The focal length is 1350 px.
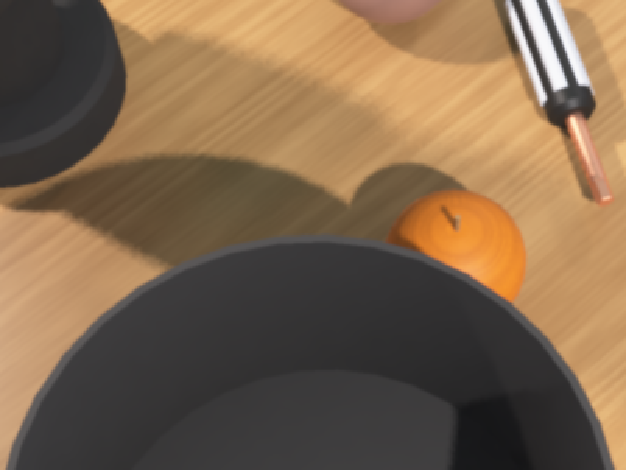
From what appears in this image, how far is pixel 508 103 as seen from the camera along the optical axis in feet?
2.08

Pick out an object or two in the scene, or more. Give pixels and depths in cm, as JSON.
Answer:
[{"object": "screwdriver", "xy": [558, 72], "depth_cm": 61.1}]

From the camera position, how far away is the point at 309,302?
0.52m

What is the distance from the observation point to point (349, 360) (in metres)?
0.56

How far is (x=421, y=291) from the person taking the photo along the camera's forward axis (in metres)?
0.49

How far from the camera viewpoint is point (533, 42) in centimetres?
62.5

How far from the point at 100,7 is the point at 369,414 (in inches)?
9.05

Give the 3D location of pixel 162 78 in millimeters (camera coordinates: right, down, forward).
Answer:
(-72, -75, 651)

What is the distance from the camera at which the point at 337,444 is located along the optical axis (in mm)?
555

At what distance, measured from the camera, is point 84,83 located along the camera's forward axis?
2.000 ft

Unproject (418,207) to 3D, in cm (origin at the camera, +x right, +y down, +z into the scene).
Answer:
(4.3, -1.1, 55.5)

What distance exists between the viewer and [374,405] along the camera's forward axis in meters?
0.56
